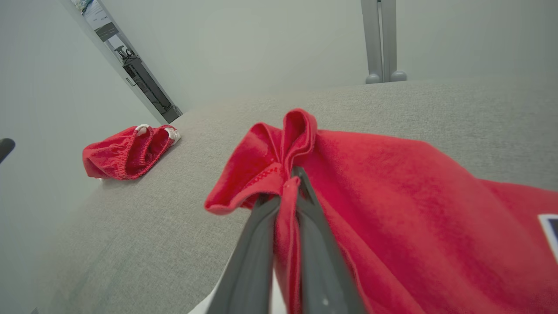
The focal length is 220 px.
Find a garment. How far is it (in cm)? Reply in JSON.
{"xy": [120, 157], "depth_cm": 35.8}
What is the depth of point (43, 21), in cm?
59.2
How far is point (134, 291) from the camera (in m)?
0.208
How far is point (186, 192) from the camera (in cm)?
28.3
